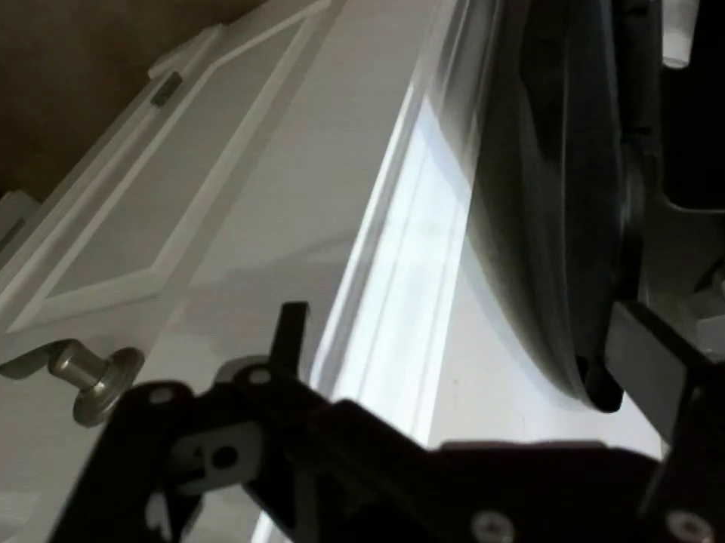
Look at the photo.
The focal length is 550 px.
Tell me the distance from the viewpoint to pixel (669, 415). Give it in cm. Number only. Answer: 13.2
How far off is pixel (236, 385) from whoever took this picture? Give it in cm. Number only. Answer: 11.3
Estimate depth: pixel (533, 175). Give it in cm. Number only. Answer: 29.0
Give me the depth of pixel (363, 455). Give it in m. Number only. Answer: 0.085
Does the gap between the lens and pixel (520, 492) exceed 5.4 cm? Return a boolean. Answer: true
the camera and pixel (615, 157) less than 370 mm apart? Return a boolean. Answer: false
